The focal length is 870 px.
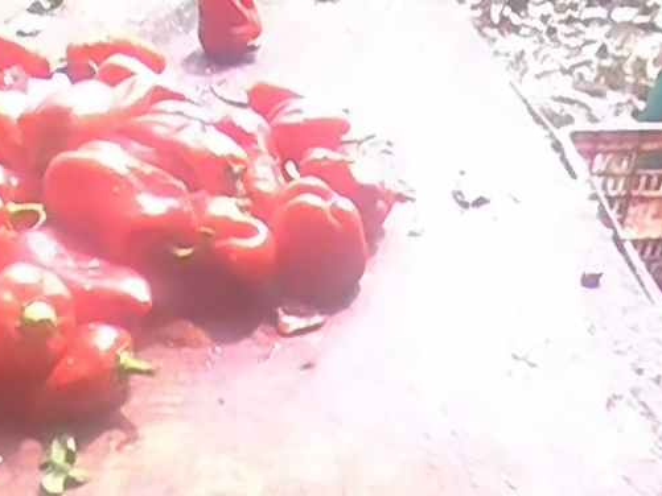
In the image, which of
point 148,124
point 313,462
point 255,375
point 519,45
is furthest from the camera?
point 519,45

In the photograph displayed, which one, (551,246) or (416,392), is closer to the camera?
(416,392)

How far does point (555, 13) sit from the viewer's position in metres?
2.472

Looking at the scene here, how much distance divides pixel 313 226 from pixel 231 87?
459mm

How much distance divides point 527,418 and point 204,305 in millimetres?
285

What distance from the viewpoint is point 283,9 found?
1.433m

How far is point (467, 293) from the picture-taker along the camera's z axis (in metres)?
0.796

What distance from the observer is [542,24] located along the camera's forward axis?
243.6cm

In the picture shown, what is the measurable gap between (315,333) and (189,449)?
16.1 cm

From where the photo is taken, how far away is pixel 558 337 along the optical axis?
724mm

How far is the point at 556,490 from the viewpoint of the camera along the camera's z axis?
0.600 meters

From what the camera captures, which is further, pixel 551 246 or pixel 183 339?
pixel 551 246

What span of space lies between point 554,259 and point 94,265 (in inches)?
16.75

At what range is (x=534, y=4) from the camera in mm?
2550

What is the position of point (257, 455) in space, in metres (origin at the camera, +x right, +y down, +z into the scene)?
(-0.053, 0.150, 0.627)

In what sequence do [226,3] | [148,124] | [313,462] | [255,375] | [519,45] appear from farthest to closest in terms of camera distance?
[519,45]
[226,3]
[148,124]
[255,375]
[313,462]

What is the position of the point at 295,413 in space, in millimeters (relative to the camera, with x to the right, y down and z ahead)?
(-27, 127, 663)

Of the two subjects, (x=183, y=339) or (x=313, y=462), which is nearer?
(x=313, y=462)

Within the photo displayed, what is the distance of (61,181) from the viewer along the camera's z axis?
748 mm

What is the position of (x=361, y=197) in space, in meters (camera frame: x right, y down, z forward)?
(0.028, -0.048, 0.816)

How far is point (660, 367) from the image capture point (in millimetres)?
703

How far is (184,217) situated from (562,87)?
165.6 centimetres

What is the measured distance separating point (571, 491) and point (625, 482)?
0.040 metres
